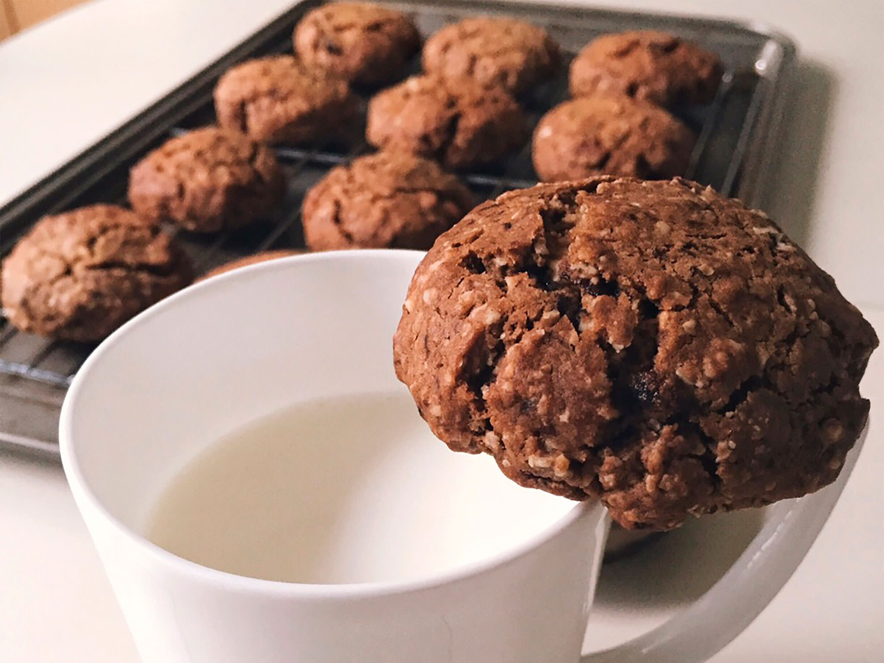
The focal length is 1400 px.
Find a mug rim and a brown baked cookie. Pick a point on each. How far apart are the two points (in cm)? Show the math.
Mug rim: pixel (244, 580), depth ~ 19.0 cm
Brown baked cookie: pixel (637, 350), depth ~ 20.4 cm
Offset in the image plane ~ 6.3 cm
Depth offset = 20.4 - 19.0 = 1.4 cm
Straight-line distance = sqrt(offset in the image plane**2 + depth offset**2) = sqrt(6.3**2 + 1.4**2) = 6.5 cm
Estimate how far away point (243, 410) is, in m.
0.271
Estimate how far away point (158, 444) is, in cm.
24.8
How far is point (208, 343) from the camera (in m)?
0.256
